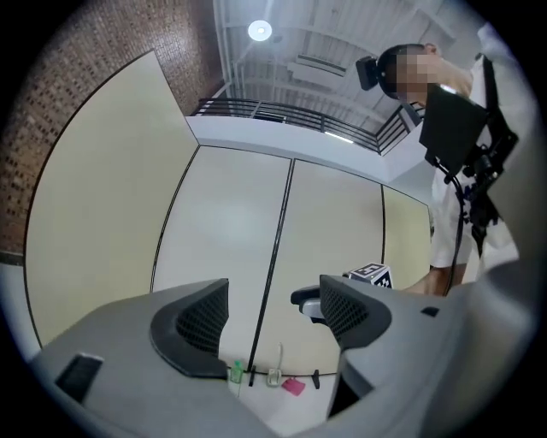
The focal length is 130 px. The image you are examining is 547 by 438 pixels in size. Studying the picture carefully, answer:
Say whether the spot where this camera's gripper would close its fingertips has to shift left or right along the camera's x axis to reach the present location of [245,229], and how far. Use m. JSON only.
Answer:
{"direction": "left", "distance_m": 0.212}

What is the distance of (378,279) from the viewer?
175 mm

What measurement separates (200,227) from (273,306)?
0.735 m

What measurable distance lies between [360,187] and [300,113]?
2321mm

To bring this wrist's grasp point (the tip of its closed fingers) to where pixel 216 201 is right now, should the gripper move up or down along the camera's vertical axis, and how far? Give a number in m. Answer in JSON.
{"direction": "up", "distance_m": 0.161}

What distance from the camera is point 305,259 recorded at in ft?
2.729

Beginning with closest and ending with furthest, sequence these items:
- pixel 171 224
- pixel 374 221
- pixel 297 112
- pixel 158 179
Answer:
pixel 158 179
pixel 171 224
pixel 374 221
pixel 297 112

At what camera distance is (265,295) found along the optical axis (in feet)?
2.508

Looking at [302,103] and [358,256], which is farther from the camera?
[302,103]

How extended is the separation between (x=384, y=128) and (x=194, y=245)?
12.324ft

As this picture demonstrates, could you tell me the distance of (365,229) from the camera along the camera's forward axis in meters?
0.901

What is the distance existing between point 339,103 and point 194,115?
13.811ft

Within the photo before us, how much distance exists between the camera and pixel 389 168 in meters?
1.768

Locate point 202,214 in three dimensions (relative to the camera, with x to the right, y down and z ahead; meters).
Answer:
(-0.530, -0.014, 0.865)

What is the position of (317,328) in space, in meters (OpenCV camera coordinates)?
(0.294, 0.792, 0.718)

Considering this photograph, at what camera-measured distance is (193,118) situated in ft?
6.092

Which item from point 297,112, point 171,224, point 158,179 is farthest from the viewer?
point 297,112

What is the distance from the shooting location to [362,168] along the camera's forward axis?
1800mm

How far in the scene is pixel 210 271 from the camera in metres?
0.775

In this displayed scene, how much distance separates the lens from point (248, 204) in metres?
0.902

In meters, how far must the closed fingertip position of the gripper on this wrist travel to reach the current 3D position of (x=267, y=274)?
0.763

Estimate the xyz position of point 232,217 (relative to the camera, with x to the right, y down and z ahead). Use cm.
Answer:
(-30.6, 1.1, 87.2)

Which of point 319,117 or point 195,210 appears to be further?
point 319,117

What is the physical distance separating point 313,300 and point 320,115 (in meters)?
3.227

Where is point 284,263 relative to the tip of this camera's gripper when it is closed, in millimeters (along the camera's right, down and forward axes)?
(47, 262, 709)

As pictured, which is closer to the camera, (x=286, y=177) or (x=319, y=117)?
(x=286, y=177)

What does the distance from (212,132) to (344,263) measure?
8.229 feet
